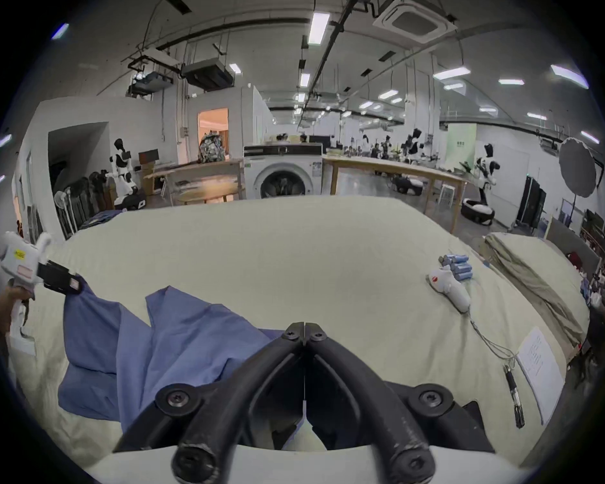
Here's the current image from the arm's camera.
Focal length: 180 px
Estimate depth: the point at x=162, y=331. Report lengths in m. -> 0.231 m.
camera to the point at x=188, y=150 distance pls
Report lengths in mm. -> 5029 mm.
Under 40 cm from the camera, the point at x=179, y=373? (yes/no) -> Yes.
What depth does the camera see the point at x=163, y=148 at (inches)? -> 167.0 in.
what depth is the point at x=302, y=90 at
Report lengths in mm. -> 6195 mm.
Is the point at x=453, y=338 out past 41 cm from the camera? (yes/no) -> No.
